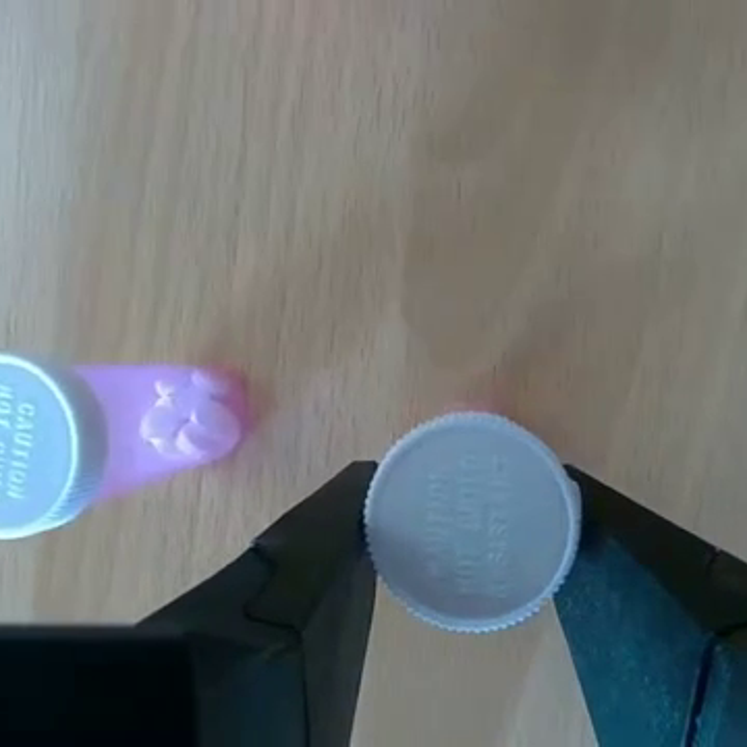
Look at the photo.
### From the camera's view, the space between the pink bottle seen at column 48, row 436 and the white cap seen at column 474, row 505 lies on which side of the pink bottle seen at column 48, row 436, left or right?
right

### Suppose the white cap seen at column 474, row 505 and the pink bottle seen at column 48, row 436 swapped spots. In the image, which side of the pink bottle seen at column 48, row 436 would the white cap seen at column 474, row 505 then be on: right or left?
left

